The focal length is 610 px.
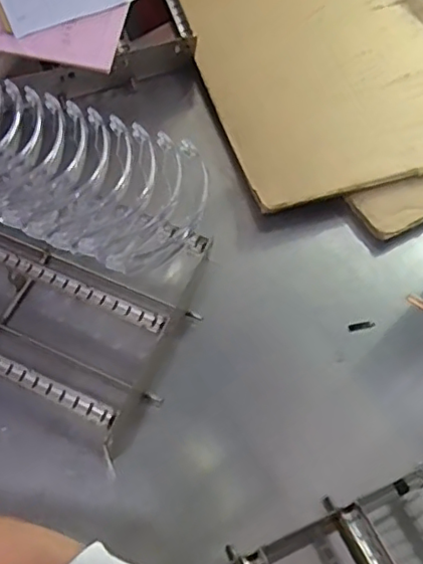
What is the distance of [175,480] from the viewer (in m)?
0.532

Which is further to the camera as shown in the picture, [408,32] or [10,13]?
[408,32]

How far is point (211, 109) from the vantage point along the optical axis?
70.6cm

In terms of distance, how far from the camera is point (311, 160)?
65.3 cm

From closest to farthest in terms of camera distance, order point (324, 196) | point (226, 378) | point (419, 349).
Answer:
1. point (226, 378)
2. point (324, 196)
3. point (419, 349)

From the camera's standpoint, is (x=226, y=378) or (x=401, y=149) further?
(x=401, y=149)

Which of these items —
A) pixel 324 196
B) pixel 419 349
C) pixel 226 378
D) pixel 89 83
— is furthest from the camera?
pixel 419 349

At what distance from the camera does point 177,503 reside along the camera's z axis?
1.724 feet

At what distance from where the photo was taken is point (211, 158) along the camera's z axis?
0.661 metres

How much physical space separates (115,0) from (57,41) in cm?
8.4

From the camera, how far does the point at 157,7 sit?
0.739m

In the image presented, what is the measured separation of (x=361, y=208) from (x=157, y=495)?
1.106ft

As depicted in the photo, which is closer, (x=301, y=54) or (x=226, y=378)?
(x=226, y=378)

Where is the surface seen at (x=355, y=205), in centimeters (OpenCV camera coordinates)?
(14.5, -7.9, 63.3)

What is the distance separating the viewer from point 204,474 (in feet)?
1.779

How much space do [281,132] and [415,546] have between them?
415 millimetres

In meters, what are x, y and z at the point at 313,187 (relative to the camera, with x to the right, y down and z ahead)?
(0.104, -0.098, 0.635)

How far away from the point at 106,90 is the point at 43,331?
0.293m

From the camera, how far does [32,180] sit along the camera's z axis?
1.803 feet

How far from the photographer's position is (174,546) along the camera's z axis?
515 millimetres

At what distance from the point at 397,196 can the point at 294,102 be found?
158 mm

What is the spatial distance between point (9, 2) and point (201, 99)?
0.245 m

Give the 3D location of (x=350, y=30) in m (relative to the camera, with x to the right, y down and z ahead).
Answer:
(0.167, -0.304, 0.737)
